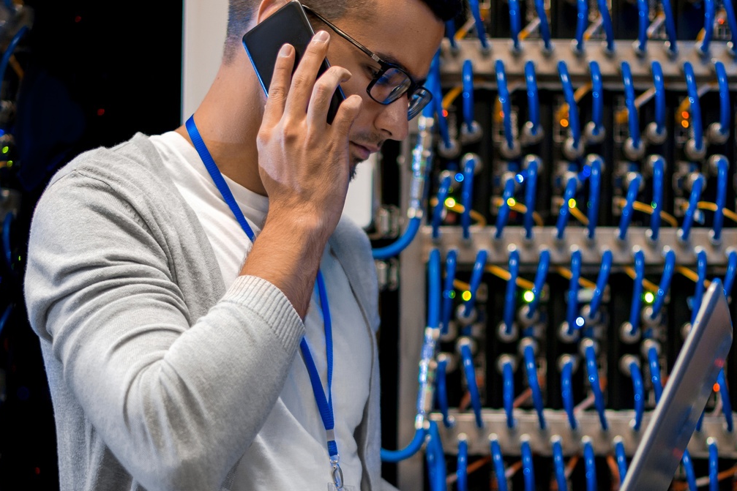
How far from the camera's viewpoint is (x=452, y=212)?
84.0 inches

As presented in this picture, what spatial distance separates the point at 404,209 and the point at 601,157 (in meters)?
0.48

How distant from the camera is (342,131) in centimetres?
112

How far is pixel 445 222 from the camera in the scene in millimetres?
2132

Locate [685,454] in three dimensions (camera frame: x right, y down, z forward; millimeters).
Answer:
(734, 486, 2058)

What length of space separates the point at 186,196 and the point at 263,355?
1.25ft

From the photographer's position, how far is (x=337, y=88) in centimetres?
120

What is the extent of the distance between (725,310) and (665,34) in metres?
1.12

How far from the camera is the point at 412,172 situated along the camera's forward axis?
209 cm

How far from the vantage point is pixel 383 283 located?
2.12 meters

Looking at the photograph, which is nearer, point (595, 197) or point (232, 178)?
point (232, 178)

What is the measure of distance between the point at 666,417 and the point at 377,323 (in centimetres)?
59

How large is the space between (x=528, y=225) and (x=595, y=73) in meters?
0.37

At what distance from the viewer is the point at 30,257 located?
109 cm

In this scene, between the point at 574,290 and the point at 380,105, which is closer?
the point at 380,105

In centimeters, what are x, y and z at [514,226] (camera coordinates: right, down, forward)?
(35, -4, 212)

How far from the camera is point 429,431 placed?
2.01m

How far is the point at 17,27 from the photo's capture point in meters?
2.05

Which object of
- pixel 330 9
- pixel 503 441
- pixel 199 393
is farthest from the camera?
pixel 503 441

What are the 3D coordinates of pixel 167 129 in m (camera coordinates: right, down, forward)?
(-0.47, -0.27, 2.08)

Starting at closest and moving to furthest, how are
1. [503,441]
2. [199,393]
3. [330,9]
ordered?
[199,393] → [330,9] → [503,441]

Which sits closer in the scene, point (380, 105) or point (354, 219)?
point (380, 105)

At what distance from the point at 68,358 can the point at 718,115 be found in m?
1.75
